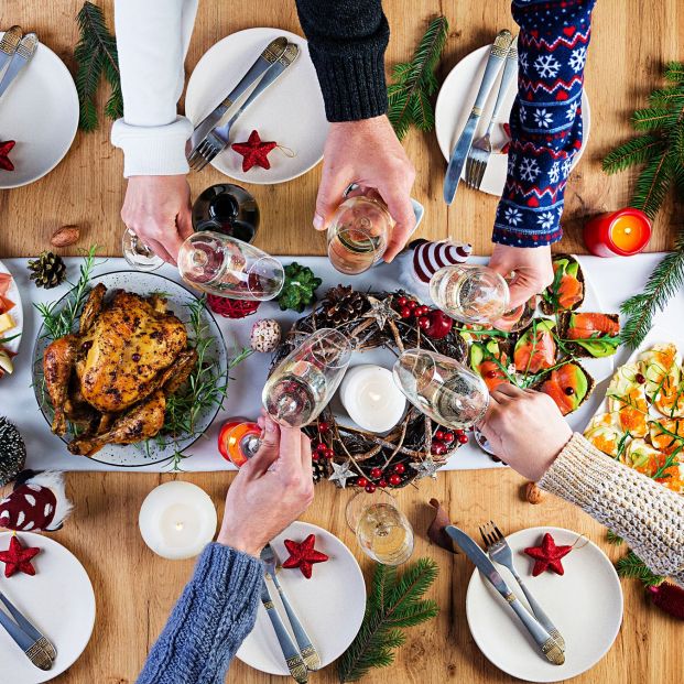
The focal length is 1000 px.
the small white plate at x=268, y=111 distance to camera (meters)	1.25
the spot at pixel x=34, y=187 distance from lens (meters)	1.26
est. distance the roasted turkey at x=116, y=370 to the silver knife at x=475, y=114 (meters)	0.54
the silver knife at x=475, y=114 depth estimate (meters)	1.25
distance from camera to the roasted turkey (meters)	1.15
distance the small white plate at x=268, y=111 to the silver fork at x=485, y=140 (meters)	0.28
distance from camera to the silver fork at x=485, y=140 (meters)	1.26
